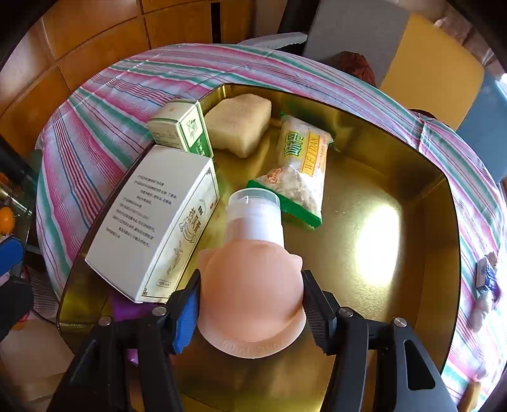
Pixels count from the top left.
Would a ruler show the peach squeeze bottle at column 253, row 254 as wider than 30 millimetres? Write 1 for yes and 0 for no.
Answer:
1
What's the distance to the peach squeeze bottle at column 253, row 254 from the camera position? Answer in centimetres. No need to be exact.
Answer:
About 10 centimetres.
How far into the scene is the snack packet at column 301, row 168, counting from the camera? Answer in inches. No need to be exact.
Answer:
About 5 inches.
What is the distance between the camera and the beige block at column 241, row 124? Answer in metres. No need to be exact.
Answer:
About 0.15 metres.
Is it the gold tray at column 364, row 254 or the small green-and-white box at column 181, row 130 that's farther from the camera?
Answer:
The gold tray.
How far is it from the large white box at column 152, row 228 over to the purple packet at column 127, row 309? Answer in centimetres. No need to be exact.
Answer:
About 6 centimetres.
